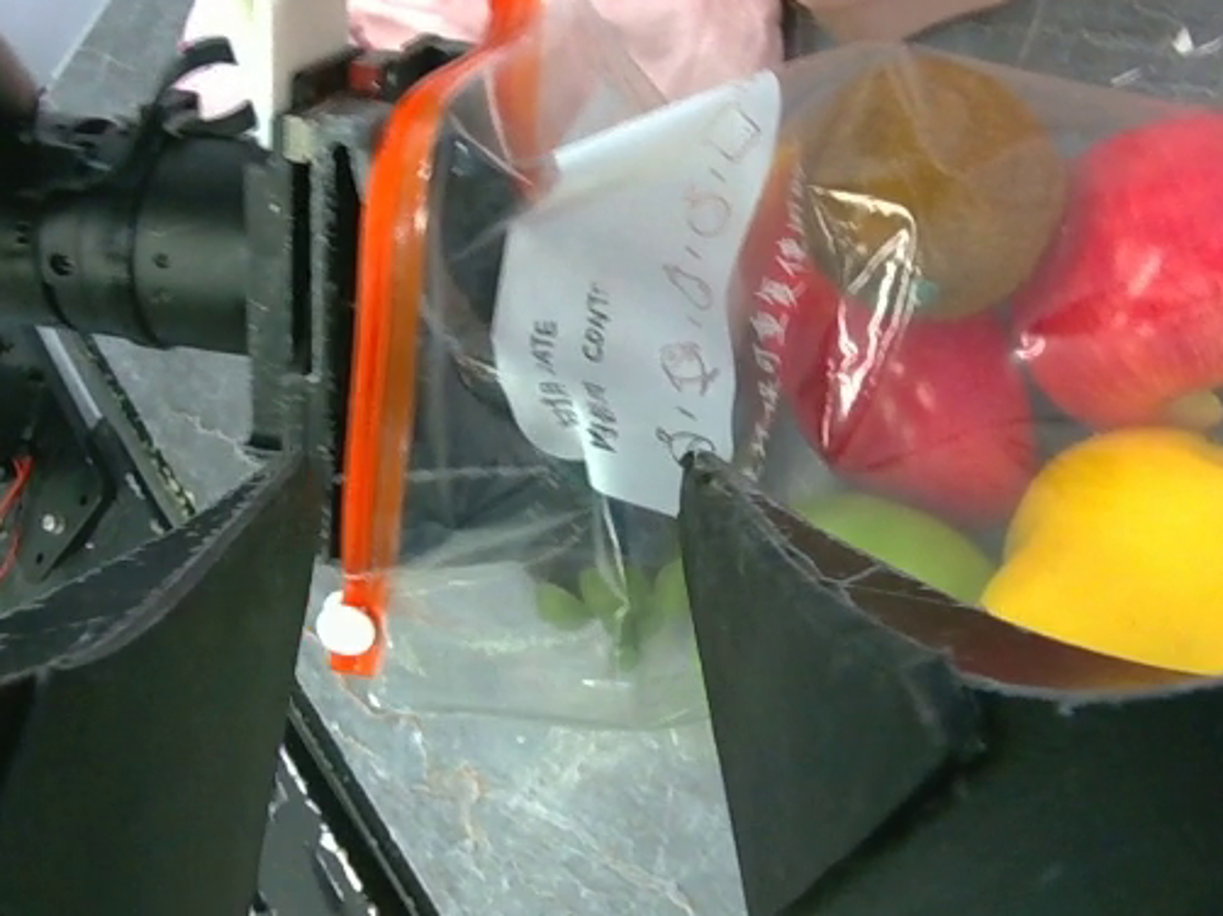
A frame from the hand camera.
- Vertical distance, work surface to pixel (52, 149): 19.9 cm
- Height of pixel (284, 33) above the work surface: 19.5 cm
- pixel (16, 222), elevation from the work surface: 19.8 cm
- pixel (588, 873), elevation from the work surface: 0.0 cm
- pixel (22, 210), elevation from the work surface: 19.8 cm
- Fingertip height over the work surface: 18.1 cm
